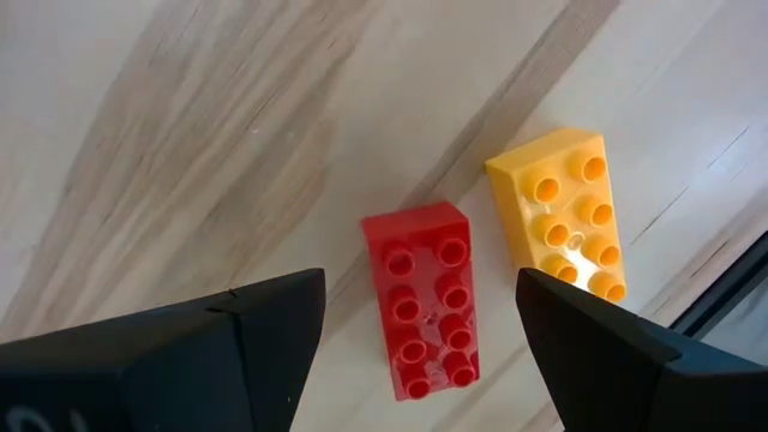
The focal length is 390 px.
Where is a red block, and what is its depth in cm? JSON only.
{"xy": [420, 251], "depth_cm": 12.9}
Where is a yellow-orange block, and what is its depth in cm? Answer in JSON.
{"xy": [550, 181], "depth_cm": 13.1}
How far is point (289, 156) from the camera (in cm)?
13.2
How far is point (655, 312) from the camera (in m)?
0.19
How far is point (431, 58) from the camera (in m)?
0.13
